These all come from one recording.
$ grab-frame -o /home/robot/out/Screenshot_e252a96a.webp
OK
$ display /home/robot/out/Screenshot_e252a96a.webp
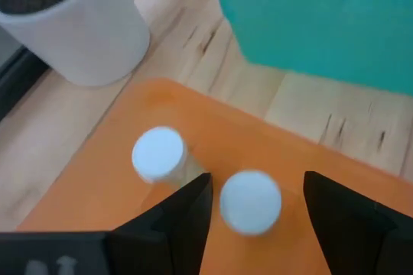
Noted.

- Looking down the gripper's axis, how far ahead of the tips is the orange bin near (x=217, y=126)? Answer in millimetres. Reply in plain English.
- The approach-axis offset between the TCP and the orange bin near (x=217, y=126) is 88 millimeters.
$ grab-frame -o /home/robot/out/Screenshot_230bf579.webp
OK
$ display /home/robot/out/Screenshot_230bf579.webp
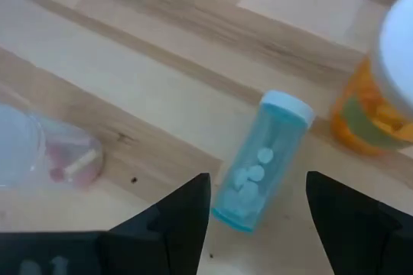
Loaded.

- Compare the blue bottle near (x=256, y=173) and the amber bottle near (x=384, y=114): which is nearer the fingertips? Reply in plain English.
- Of the two candidates, the blue bottle near (x=256, y=173) and the amber bottle near (x=384, y=114), the one nearest the TCP is the blue bottle.
